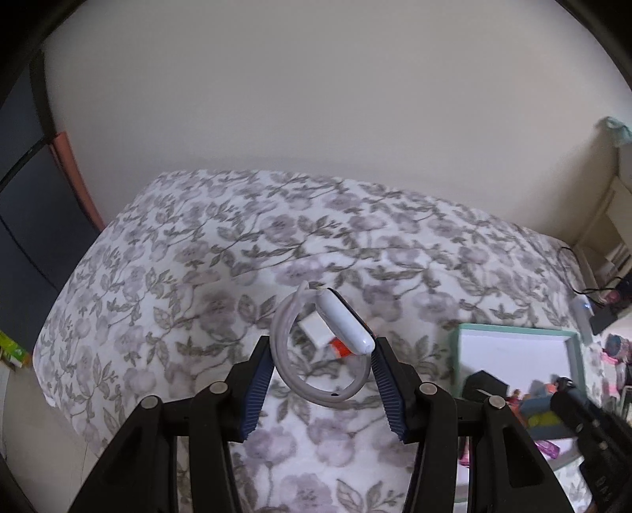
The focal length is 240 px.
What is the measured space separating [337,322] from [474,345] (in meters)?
0.273

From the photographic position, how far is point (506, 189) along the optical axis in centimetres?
41.6

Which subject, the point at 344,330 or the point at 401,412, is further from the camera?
the point at 344,330

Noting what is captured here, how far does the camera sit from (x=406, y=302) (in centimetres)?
32.3

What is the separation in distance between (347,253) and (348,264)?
0.019 metres

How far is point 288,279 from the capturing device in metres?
0.344

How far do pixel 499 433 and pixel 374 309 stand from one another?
0.895 feet

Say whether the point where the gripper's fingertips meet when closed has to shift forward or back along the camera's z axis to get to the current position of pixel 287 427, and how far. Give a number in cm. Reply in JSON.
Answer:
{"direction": "forward", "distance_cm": 10.0}

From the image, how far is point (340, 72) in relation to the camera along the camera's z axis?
35.0 centimetres

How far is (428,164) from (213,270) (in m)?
0.471

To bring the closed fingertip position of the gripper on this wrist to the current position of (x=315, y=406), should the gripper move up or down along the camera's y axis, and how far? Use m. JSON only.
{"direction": "down", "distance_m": 0.109}

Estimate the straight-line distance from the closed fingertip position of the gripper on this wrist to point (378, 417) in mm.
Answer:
175

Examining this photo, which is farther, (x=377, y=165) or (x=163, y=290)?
(x=377, y=165)

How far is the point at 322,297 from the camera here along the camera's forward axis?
0.370ft

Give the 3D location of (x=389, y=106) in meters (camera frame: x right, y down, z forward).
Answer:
(0.137, -0.338, 0.379)

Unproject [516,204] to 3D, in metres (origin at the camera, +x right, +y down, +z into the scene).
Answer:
(0.483, -0.180, 0.431)

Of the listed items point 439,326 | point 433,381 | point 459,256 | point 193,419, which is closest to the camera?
point 193,419

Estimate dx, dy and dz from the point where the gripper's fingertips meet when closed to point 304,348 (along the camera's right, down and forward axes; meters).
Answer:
(-0.019, 0.052, 0.158)

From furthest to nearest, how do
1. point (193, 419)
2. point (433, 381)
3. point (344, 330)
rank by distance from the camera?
point (433, 381), point (344, 330), point (193, 419)

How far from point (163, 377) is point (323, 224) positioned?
0.353m

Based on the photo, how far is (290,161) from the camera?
50.3 centimetres

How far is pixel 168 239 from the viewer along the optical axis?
411 millimetres

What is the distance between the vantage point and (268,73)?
0.378 metres

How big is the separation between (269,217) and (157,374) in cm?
32.7

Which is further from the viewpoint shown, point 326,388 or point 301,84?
point 301,84

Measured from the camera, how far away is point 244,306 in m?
0.323

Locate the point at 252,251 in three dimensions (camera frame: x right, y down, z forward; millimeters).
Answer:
(-110, -43, 385)
